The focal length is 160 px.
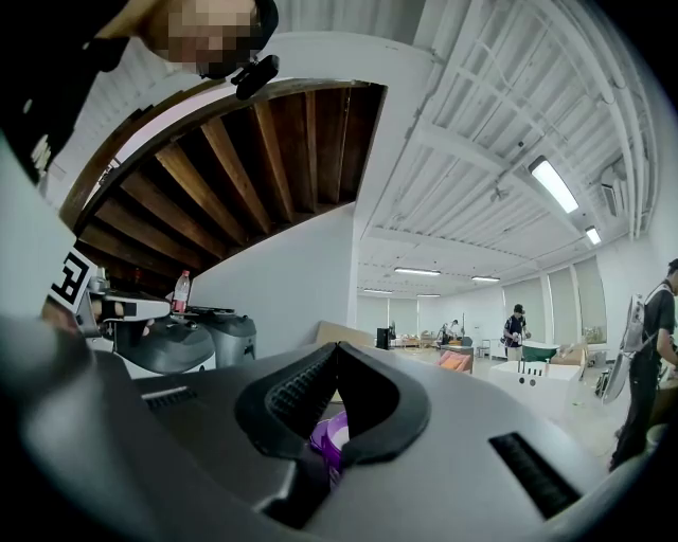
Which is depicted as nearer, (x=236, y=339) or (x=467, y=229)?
(x=236, y=339)

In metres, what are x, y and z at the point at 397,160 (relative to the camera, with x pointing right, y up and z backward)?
(0.462, 0.844, -1.100)

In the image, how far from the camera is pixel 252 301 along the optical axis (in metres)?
1.444

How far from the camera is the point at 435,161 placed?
125.9 cm

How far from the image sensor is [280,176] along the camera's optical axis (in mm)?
1082

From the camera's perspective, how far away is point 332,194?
1597 millimetres

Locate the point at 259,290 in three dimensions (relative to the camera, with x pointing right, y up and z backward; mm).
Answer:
(-794, -238, -1477)

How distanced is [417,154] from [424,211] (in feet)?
3.104

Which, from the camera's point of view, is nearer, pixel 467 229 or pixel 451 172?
pixel 451 172

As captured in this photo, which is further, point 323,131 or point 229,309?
point 229,309

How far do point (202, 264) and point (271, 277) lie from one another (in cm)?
81.4

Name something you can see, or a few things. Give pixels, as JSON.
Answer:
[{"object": "tub", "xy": [326, 439]}]

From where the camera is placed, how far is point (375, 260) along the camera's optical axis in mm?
3965

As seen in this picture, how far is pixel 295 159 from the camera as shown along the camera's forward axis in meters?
1.035

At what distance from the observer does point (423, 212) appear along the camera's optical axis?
2.040 meters

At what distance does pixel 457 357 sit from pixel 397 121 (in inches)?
137.41

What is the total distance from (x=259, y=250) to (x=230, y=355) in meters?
1.041

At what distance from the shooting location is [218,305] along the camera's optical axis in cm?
137.6
